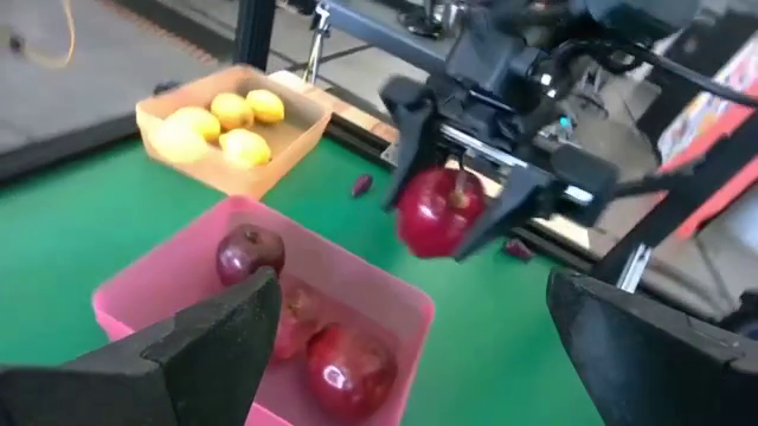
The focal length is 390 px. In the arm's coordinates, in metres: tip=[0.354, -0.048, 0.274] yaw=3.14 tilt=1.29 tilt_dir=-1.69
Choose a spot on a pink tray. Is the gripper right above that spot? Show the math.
Pink tray: pixel (391, 297)
Spot straight below the gripper: below the image
Gap right in the image: about 0.094 m
Gap up in the image: about 0.206 m
Image right, in the arm's axes = (cos(yaw), sin(yaw)) = (cos(3.14), sin(3.14)) = (-1.000, 0.002)
Image up, in the arm's axes = (-sin(yaw), cos(yaw)) = (-0.002, -1.000)
Move = gap right * image right + gap up * image up = 0.094 * (-1.000, 0.002) + 0.206 * (-0.002, -1.000) = (-0.094, -0.206) m
Target = tip + move = (0.354, -0.048) + (-0.094, -0.206) = (0.260, -0.254) m
Length of the move = sqrt((-0.094)^2 + (-0.206)^2) = 0.226 m
Lined up (within 0.02 m)? 0.226 >= 0.02, so no
